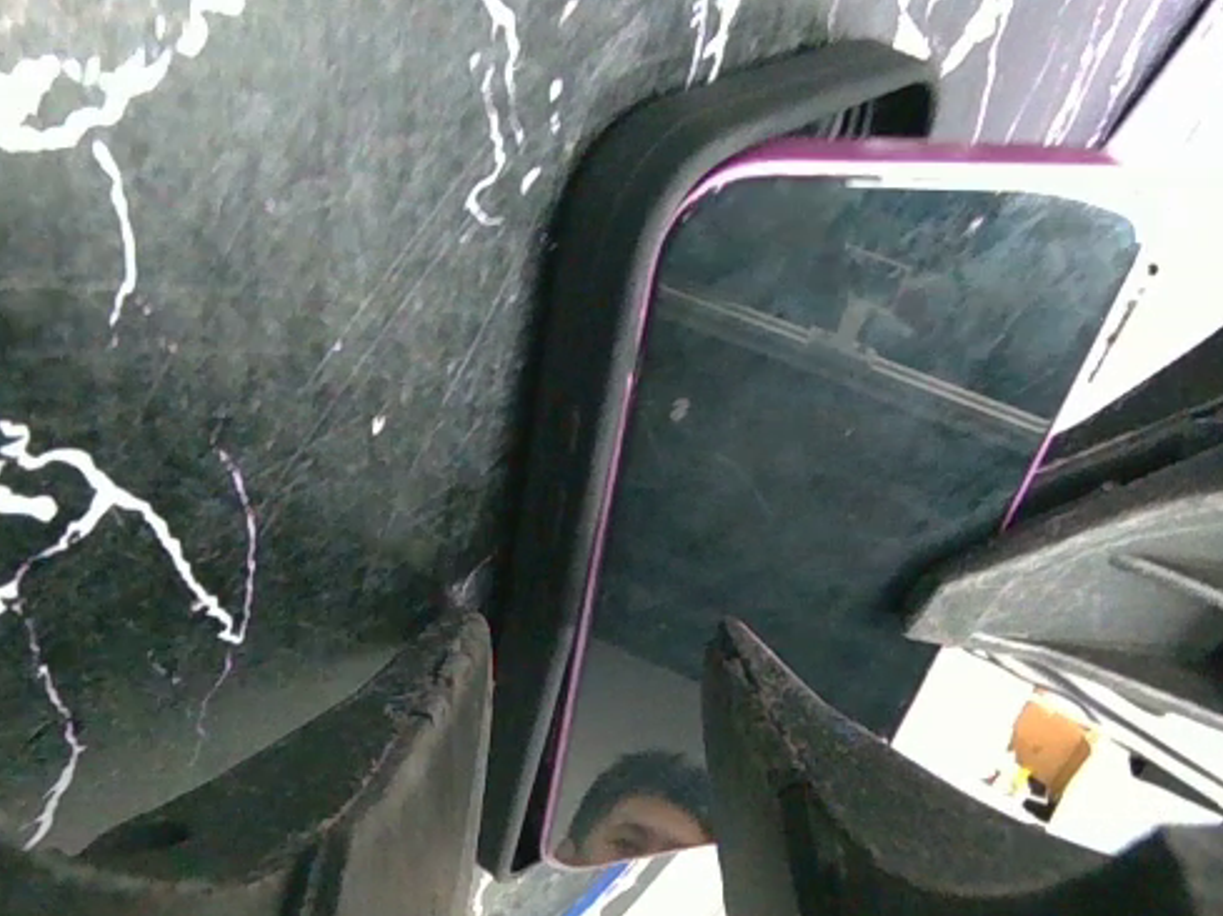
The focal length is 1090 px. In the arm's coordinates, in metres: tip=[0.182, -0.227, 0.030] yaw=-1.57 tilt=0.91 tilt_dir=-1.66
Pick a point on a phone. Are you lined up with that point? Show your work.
Phone: pixel (881, 301)
Going straight down, the gripper lands at: (559, 605)
Gap right in the image ~ 0.046 m
Gap up in the image ~ 0.033 m
Image right, in the arm's axes = (cos(yaw), sin(yaw)) = (cos(-1.57), sin(-1.57)) = (0.001, -1.000)
Image up, in the arm's axes = (-sin(yaw), cos(yaw)) = (1.000, 0.001)
Move = gap right * image right + gap up * image up = 0.046 * (0.001, -1.000) + 0.033 * (1.000, 0.001) = (0.033, -0.046) m
Target = tip + move = (0.182, -0.227) + (0.033, -0.046) = (0.215, -0.273) m
Distance to move = sqrt(0.033**2 + (-0.046)**2) = 0.057 m
Lined up (within 0.02 m)? 0.057 >= 0.02, so no
